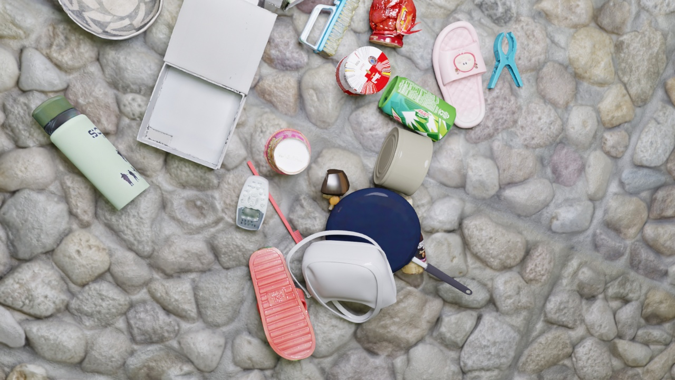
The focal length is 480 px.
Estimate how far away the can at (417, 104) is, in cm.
99.9
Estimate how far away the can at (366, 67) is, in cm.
95.2
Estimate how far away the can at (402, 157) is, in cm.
99.1
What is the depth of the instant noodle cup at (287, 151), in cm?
95.8
